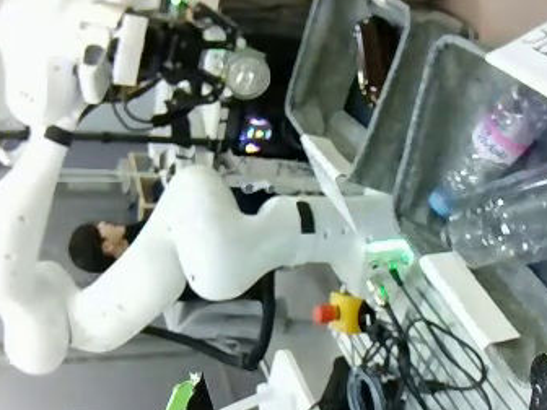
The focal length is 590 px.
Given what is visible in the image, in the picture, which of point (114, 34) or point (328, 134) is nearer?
point (114, 34)

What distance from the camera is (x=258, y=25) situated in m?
1.946

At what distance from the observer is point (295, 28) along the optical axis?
1972mm

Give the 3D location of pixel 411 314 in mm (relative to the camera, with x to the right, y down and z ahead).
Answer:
(235, 188, 988)

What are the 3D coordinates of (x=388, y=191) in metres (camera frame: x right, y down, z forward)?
(0.138, -0.017, 0.711)

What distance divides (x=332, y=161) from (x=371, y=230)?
26.1 cm

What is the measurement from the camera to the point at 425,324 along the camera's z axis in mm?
955

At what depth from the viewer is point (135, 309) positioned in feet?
2.895

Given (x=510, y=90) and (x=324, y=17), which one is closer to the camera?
(x=510, y=90)

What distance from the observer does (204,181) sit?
89.2cm

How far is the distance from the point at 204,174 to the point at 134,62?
29.1 cm

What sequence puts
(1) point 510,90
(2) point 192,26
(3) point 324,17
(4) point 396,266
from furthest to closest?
(4) point 396,266 > (3) point 324,17 > (2) point 192,26 > (1) point 510,90

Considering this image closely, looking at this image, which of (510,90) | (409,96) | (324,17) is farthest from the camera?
(324,17)

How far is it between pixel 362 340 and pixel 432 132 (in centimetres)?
64.9

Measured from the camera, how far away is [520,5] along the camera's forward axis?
1.865ft

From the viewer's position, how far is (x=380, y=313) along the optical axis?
3.528ft

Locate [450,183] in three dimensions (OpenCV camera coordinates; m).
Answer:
(0.192, -0.025, 0.630)

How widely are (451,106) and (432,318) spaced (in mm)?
455

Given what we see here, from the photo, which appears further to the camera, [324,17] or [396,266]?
[396,266]

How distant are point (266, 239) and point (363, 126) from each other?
22.4cm

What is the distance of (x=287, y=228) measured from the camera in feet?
2.986

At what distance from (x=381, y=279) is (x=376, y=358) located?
0.180m

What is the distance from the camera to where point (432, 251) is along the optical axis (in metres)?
0.602
